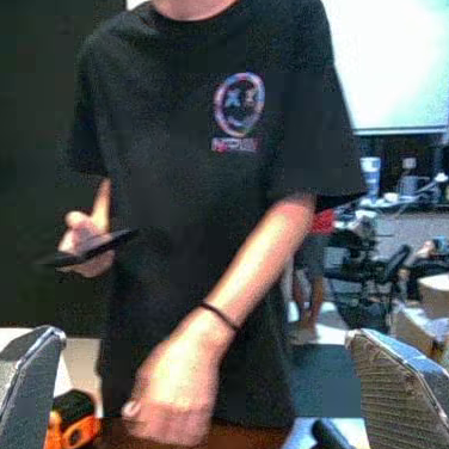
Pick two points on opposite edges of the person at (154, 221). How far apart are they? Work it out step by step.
Real size ≈ 36.3 cm
Edge pixels: (65, 221), (312, 221)
Size in pixels = 312 - 65 = 247 px
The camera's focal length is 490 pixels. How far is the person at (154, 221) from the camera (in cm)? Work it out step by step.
Depth = focal length × real size / size in pixels = 490 × 36.3 / 247 = 72.0 cm
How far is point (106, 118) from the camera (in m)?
0.775
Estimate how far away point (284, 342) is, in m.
0.812
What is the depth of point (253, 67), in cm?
67.9
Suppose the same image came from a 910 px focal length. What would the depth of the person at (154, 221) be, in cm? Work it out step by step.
Depth = focal length × real size / size in pixels = 910 × 36.3 / 247 = 133.7 cm
